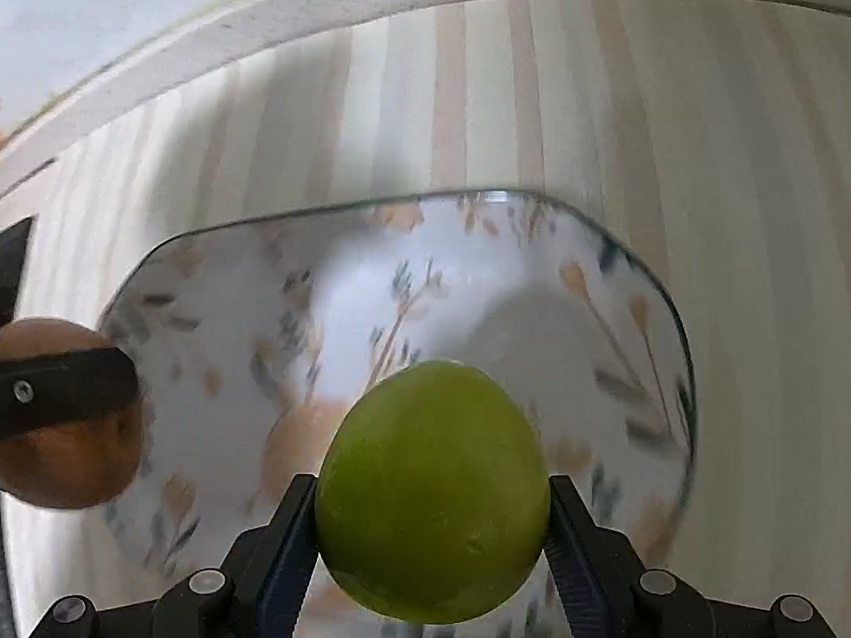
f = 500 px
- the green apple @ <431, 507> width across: 0.048 m
